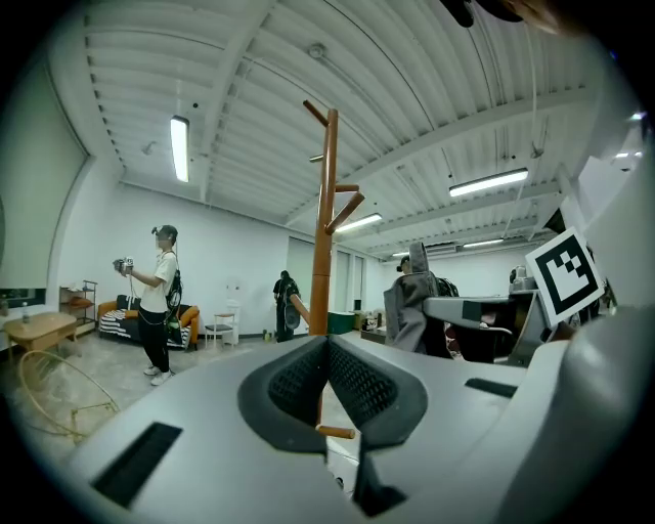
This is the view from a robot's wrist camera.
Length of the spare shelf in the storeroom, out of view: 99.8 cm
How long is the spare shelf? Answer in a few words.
99.8 cm
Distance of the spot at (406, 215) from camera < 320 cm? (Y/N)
N.
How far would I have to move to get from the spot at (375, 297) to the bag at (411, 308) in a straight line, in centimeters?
665
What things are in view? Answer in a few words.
Wooden pole, people, sofa, ceiling lights, black-and-white marker
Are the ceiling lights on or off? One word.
On
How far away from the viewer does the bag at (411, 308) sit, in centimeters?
19
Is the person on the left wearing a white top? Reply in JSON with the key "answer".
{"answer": "yes"}
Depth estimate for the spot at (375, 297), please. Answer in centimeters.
639
